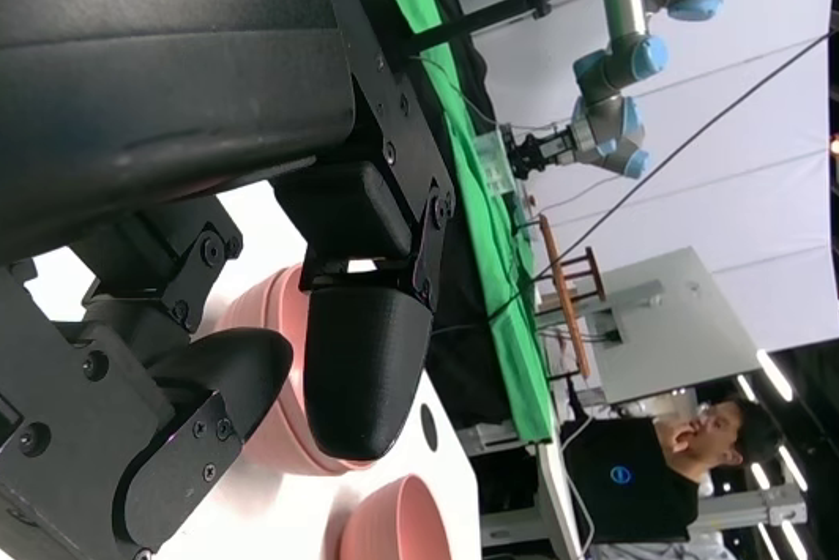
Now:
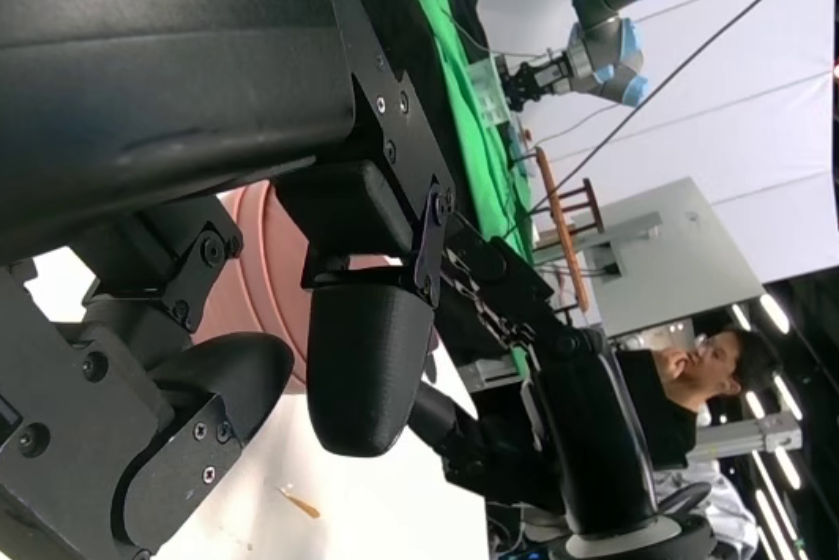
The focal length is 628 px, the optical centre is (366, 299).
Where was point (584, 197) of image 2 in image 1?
[586, 265]
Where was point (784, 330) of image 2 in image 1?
[787, 398]
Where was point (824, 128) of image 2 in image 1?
[821, 203]
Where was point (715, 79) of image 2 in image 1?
[714, 153]
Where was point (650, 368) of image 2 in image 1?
[651, 434]
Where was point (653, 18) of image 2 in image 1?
[653, 94]
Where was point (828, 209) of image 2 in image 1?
[828, 280]
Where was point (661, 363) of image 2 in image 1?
[663, 432]
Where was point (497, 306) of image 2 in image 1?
moved
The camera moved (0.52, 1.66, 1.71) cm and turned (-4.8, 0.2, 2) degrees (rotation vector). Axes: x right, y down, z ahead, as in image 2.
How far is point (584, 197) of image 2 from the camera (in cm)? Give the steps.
Same point in image 1: (586, 265)
Lens distortion: small
With the camera's turn undone = (586, 265) rotated by (4.8, -0.2, -2) degrees = (583, 204)
Disparity in y = 204 - 197 = 7 px, too small to triangulate
Depth ≈ 150.2 cm
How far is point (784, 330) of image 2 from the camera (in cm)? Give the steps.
Same point in image 1: (787, 398)
Lens distortion: small
With the camera's turn undone = (787, 398) rotated by (4.8, -0.2, -2) degrees = (782, 330)
Disparity in x = 782 - 784 = -2 px, too small to triangulate
Depth ≈ 466.5 cm
